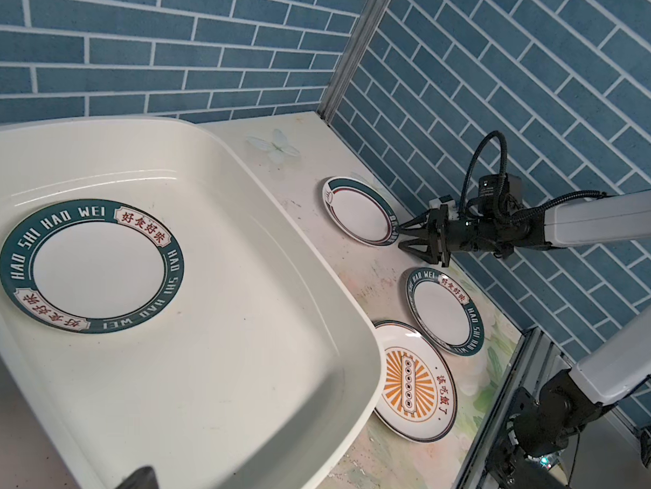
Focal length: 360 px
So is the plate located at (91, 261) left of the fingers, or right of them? Left
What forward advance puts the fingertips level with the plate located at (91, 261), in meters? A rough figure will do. 0.32 meters
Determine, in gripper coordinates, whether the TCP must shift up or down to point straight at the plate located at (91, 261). Down
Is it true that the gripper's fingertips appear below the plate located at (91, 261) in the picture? Yes
